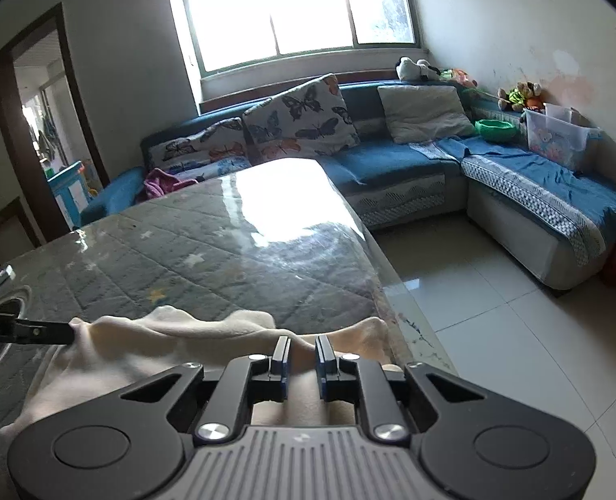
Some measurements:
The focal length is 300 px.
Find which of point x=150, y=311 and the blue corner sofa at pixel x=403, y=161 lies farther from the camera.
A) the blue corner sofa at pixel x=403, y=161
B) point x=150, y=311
A
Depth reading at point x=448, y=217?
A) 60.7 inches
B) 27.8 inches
A
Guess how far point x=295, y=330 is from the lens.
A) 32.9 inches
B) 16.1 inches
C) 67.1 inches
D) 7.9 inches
D
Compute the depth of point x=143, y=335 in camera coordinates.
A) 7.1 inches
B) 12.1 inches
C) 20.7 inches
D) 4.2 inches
A
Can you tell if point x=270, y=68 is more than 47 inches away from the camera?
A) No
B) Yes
B
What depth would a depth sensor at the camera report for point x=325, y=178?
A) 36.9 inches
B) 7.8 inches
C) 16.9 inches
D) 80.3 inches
C
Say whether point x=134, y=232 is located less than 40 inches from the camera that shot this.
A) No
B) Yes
B
